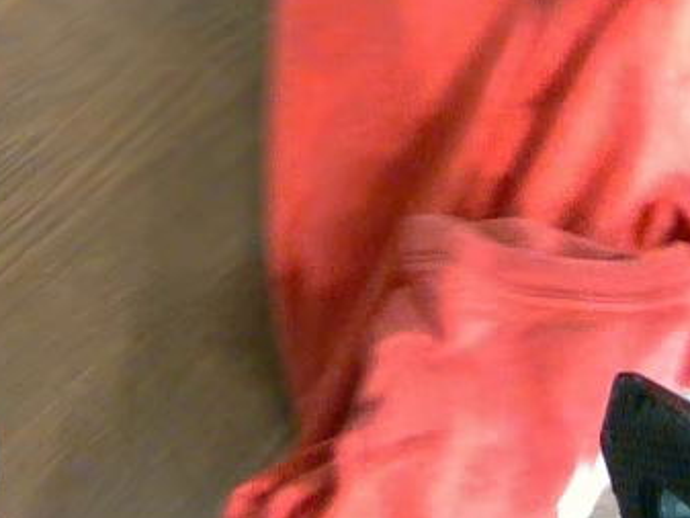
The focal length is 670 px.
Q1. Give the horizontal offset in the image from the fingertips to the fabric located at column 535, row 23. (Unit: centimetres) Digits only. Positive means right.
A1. 10.8

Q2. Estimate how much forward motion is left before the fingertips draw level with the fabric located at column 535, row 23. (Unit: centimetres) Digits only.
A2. 23.9

